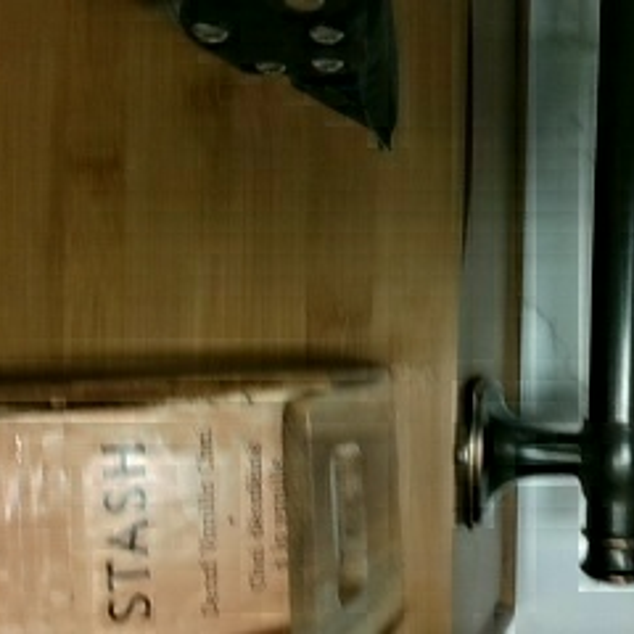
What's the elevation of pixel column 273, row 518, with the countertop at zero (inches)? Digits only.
6.3

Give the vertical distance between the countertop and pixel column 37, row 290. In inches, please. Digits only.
5.0

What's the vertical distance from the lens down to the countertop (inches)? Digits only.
14.3

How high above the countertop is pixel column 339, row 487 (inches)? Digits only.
6.7

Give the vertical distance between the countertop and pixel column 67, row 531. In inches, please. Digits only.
7.3

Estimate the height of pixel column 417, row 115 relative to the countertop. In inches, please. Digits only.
5.0

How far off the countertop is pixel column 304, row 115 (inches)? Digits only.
5.0

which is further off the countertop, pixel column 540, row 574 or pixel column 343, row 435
pixel column 343, row 435

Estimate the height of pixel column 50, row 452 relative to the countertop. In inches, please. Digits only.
7.3

